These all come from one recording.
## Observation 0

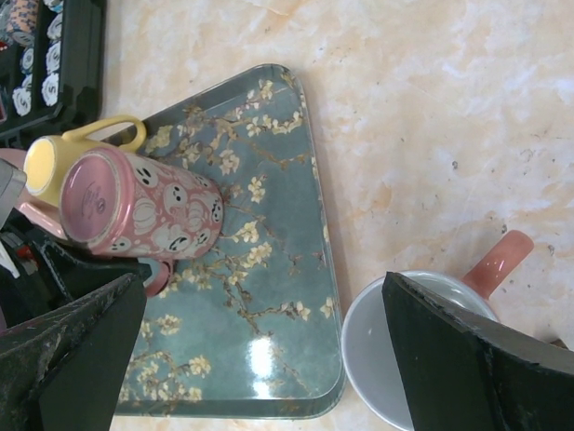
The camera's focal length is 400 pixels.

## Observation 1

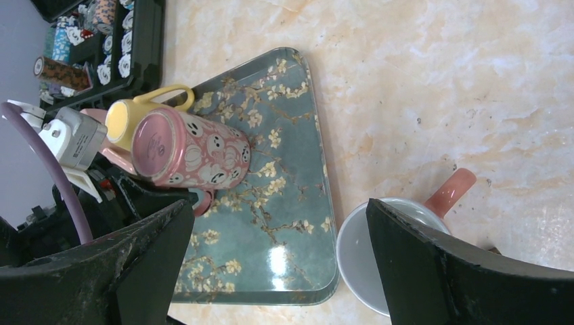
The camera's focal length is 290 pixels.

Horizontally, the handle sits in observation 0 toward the right.
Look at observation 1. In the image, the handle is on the right.
